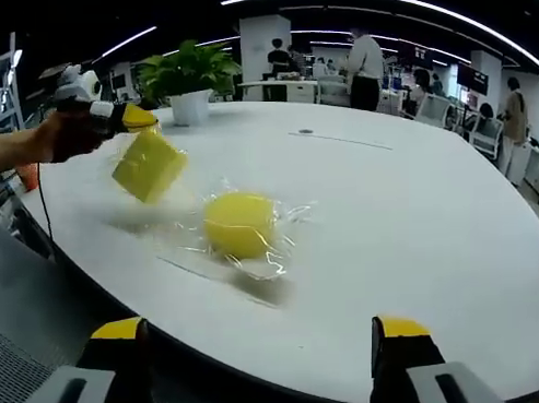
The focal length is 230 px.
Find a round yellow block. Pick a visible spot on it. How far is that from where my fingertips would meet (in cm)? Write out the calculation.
Where the fingertips would meet: at (279, 313), depth ≈ 12.8 cm
Round yellow block: at (239, 226), depth ≈ 22.0 cm
Ahead = object depth − fingertip depth = 22.0 − 12.8 = 9.2 cm
Right of the fingertips ≈ -3.0 cm
Down from the fingertips ≈ -4.9 cm
Distance = √(ahead² + right² + down²) = √(9.2² + (-3.0)² + (-4.9)²) = 10.8 cm
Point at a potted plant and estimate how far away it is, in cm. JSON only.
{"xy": [184, 76], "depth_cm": 64.1}
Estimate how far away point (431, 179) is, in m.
0.365
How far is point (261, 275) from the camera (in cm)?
21.9
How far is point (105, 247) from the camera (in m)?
0.263
